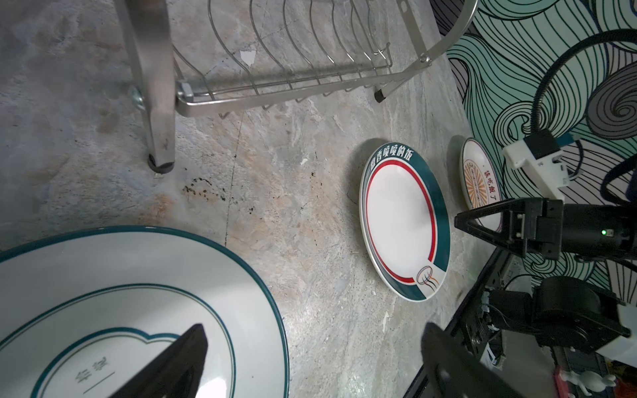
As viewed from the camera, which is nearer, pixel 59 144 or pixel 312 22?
pixel 59 144

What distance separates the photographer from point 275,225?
21.2cm

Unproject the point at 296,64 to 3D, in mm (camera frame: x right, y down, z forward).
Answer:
(-20, -154, 262)

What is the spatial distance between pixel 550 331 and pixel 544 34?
22.20 inches

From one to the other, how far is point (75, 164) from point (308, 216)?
0.18m

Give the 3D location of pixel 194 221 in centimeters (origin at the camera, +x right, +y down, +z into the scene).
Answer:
(-9.3, 1.2, 17.4)

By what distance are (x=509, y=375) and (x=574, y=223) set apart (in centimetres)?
35.8

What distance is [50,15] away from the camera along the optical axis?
147 mm

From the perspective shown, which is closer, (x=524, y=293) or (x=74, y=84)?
(x=74, y=84)

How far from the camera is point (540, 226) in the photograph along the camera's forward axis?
0.25 metres

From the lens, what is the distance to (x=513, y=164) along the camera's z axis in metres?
0.29

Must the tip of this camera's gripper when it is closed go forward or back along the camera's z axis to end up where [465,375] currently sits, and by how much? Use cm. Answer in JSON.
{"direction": "back", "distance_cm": 2.6}

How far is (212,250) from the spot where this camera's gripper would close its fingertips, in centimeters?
9.7

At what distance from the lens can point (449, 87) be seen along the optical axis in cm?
52.7

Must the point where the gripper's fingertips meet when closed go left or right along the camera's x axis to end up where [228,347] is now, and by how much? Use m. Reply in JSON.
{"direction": "left", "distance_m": 0.064}

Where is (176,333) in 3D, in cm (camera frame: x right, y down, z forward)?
(-9.5, 8.3, 15.4)

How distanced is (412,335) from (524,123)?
575 mm

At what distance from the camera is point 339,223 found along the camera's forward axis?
25.8cm

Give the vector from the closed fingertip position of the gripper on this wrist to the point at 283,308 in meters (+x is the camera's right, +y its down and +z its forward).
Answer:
(-0.027, 0.037, 0.108)

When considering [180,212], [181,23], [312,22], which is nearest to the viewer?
[180,212]

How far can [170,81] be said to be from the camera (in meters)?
0.09

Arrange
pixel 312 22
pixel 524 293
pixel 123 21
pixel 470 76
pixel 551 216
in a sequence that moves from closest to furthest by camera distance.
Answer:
pixel 123 21 < pixel 551 216 < pixel 312 22 < pixel 524 293 < pixel 470 76

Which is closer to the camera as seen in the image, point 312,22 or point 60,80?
point 60,80

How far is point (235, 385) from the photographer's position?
0.17 metres

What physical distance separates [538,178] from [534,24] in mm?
451

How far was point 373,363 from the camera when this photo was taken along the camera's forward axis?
9.86 inches

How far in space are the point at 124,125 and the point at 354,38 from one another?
12.70 inches
